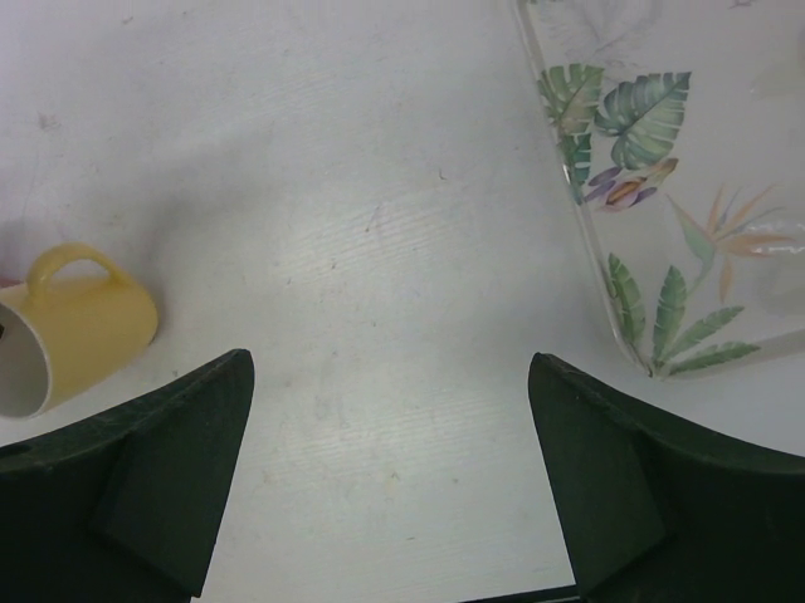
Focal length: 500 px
the floral tray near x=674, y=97 distance from fingertips: 0.286 m.
the yellow mug left or right of hand: Left.
forward TCP travel left to the yellow mug: 0.094 m.
